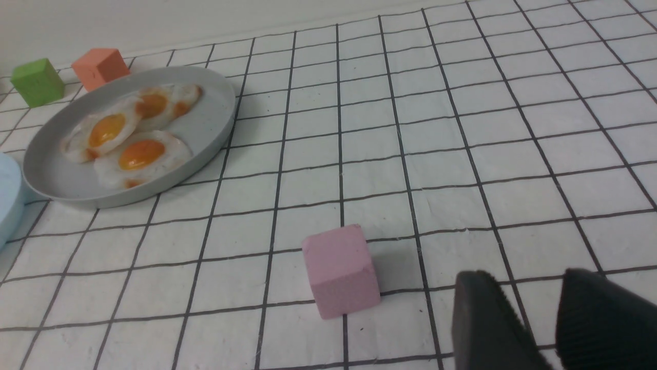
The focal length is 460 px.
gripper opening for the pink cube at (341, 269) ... 35 mm
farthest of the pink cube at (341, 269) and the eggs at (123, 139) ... the eggs
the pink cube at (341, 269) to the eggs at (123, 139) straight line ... 259 mm
